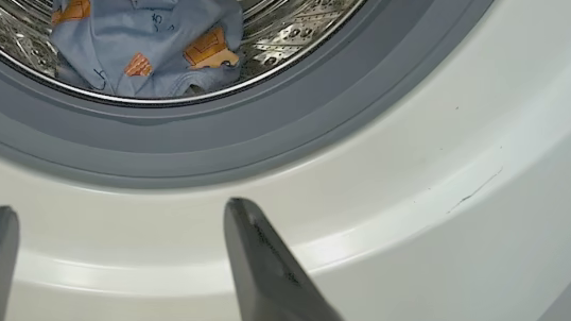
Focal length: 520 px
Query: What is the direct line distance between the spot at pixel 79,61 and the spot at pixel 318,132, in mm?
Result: That's roughly 185 millimetres.
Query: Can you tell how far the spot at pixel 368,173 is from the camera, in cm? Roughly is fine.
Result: Close to 32 centimetres.
